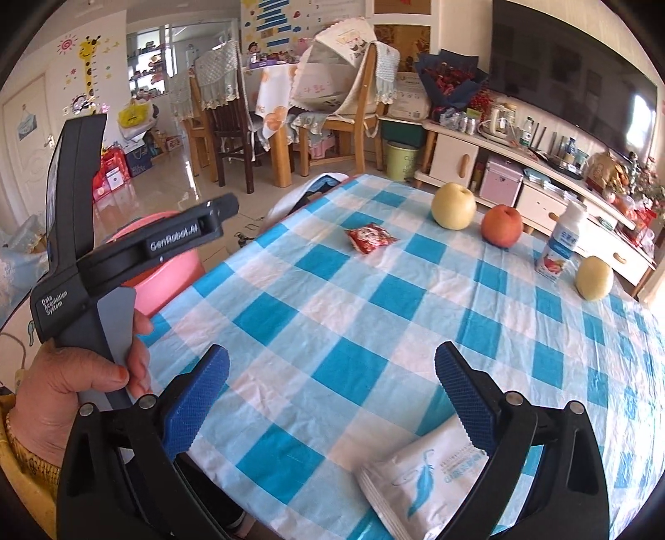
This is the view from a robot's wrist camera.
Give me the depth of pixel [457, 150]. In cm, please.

approximately 119.9 centimeters

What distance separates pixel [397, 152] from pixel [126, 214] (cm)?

approximately 209.8 centimeters

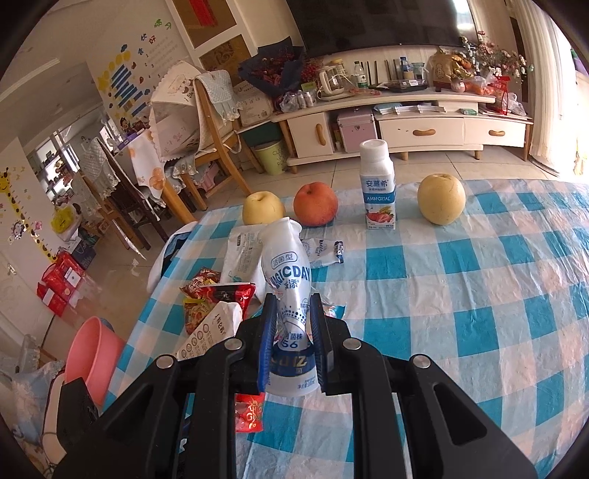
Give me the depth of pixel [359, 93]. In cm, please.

approximately 113.9 centimeters

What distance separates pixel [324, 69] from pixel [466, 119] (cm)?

approximately 91.7 centimeters

